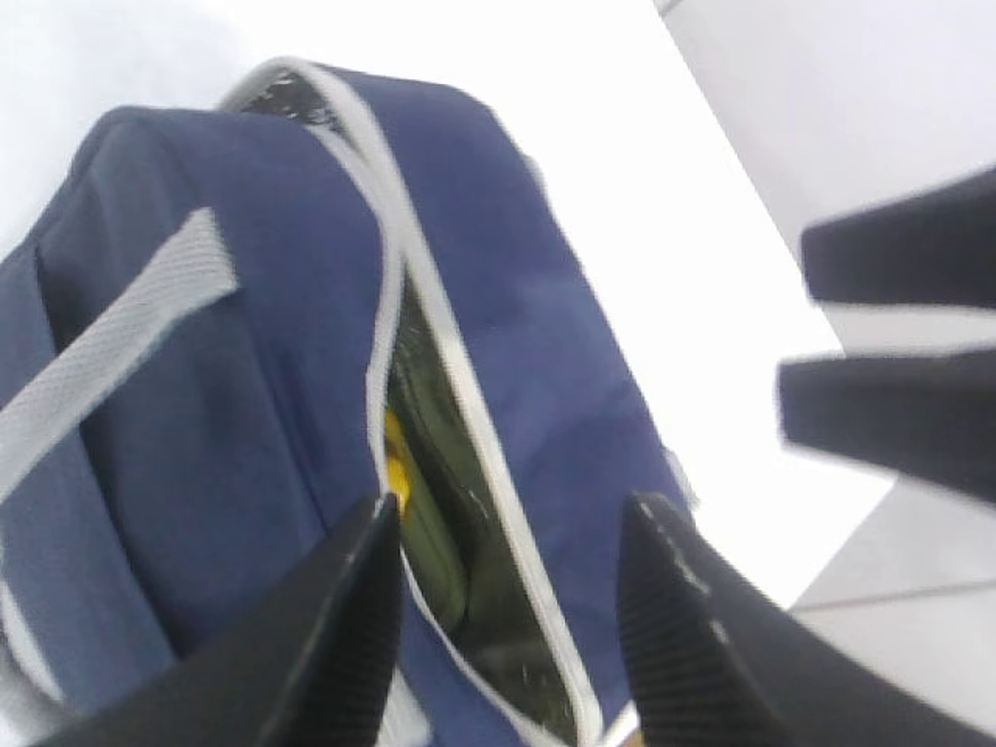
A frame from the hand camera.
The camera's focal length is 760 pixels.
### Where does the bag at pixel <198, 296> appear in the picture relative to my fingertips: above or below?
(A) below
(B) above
(B)

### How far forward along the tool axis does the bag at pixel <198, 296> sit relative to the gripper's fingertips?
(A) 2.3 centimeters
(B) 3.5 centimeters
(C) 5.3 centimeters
(C)

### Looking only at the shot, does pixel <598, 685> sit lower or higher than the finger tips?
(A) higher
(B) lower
(B)

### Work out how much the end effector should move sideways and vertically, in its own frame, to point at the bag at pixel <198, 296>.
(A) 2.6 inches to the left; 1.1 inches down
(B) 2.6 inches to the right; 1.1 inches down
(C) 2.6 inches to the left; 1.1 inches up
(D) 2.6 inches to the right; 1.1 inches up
(C)

